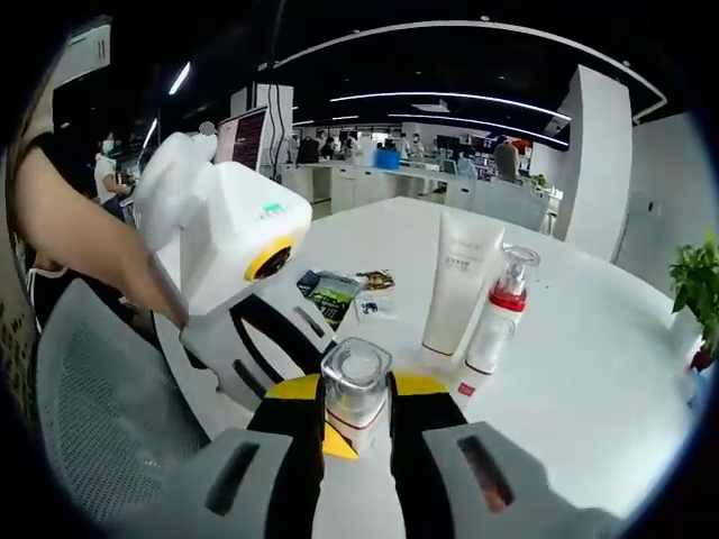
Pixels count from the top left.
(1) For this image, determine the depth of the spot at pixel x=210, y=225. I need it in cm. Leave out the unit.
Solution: 7.1
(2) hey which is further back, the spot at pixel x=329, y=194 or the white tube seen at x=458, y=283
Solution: spot at pixel x=329, y=194
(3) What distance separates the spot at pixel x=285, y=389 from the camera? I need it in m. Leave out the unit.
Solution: 0.088
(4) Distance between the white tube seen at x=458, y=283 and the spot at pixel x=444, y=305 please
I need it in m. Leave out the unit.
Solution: 0.029
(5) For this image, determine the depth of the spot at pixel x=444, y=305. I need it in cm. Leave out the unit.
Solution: 22.1
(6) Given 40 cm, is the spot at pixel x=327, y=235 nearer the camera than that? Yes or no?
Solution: no
